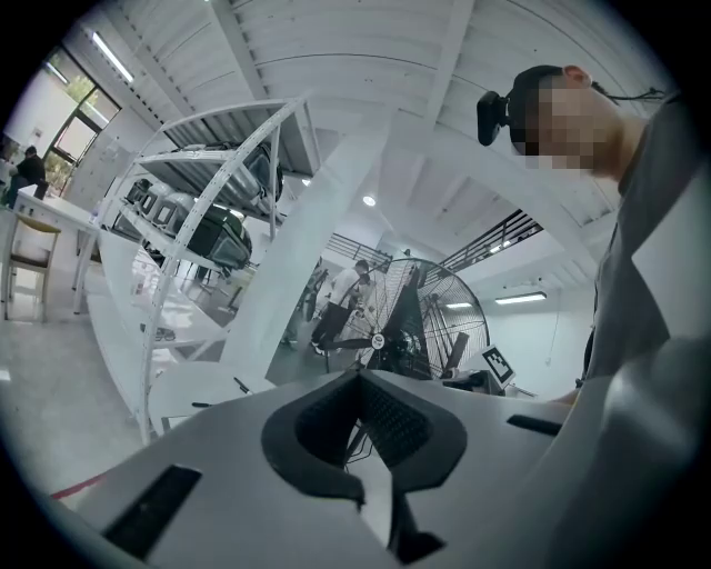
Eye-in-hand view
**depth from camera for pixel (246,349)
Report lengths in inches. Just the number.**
31

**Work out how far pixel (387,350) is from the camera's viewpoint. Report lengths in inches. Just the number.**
25

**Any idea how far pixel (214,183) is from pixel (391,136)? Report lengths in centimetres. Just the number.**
145

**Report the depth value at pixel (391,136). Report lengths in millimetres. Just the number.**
1169

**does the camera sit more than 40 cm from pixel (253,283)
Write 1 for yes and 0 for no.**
1

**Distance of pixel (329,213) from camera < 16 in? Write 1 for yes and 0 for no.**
0

